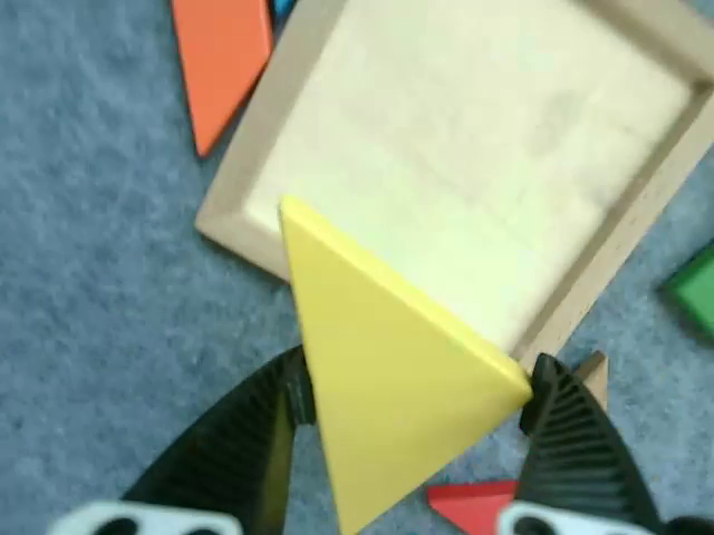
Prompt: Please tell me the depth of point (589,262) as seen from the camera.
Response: 15.7 centimetres.

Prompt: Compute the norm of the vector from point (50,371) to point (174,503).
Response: 12.8 centimetres.

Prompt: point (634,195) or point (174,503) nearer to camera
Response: Point (174,503).

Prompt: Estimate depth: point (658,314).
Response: 17.2 centimetres.

